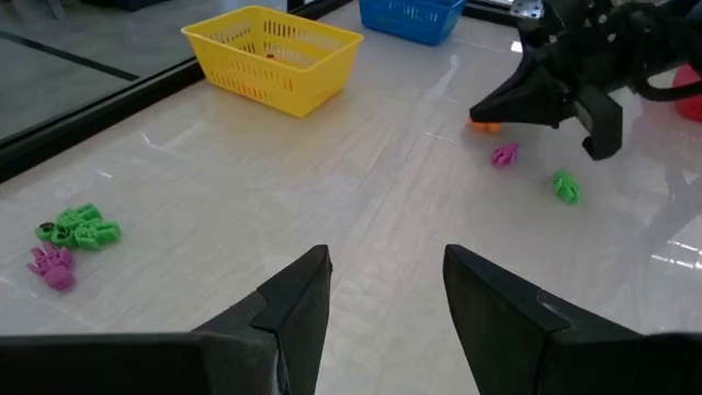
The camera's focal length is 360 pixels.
Operator: How far from the tips of my gripper is the orange trinket at column 487, row 125, in m? No need to be exact.
Robot: Approximately 0.32 m.
Operator: Does the green trinket at column 565, row 185 sit on the left-hand side of the gripper in this picture? Return a boolean.
Robot: False
Operator: Question for the scene: gripper goes 0.09 m ahead in its facing direction — is the green trinket at column 565, row 185 still beyond it? Return a boolean.
Robot: True
